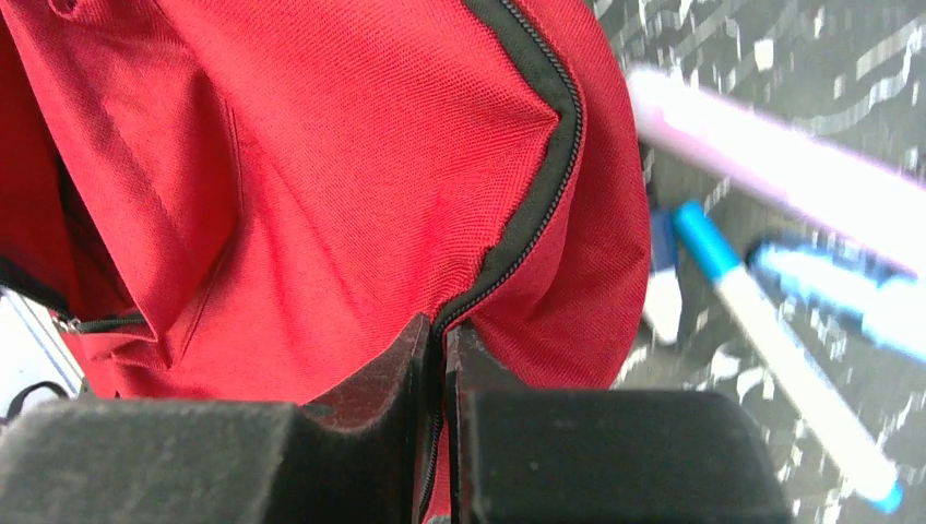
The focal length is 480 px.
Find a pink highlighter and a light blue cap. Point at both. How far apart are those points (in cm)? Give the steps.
Pink highlighter: at (805, 175), depth ≈ 15.5 cm
Light blue cap: at (712, 251), depth ≈ 17.7 cm
Gap in the image plane ≈ 3.2 cm
Depth gap = 17.7 - 15.5 = 2.2 cm
Total distance = sqrt(gap in the image plane^2 + depth gap^2) = sqrt(3.2^2 + 2.2^2) = 3.9 cm
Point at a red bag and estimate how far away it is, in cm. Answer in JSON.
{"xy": [342, 166], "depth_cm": 16.2}
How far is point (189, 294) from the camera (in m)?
0.216
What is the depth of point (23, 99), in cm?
21.3
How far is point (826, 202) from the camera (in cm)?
15.3
